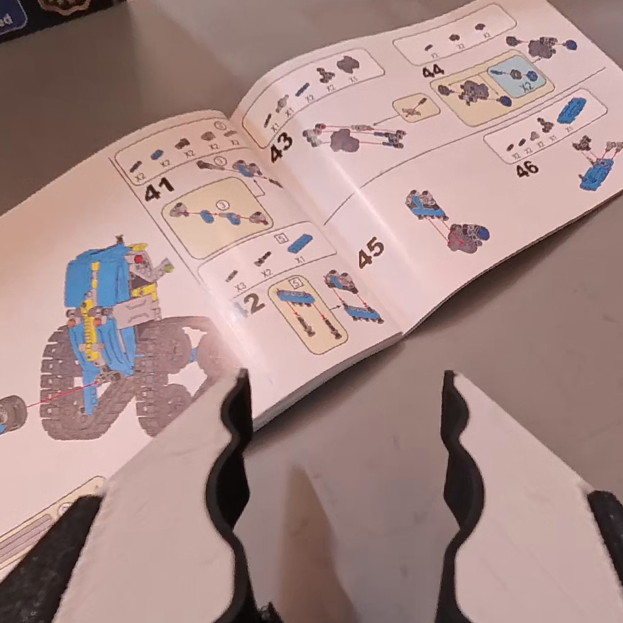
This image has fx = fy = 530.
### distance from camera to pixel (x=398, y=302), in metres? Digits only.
0.212

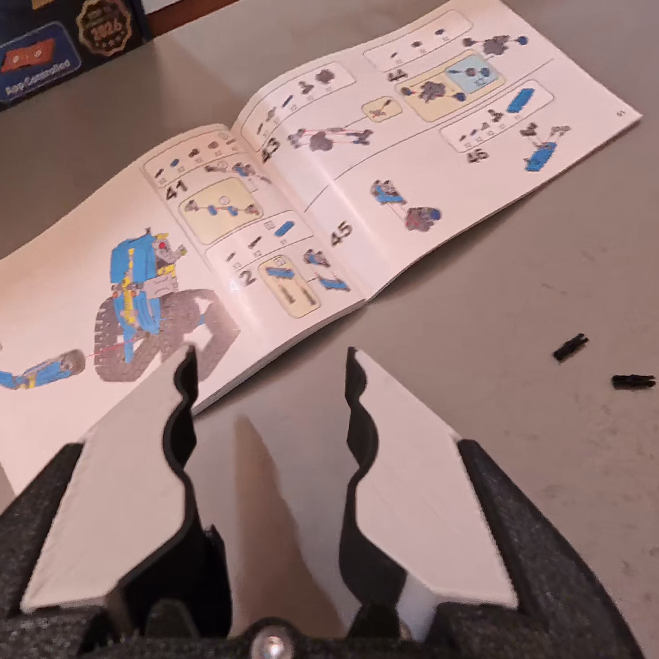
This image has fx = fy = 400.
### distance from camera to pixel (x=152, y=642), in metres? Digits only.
0.044

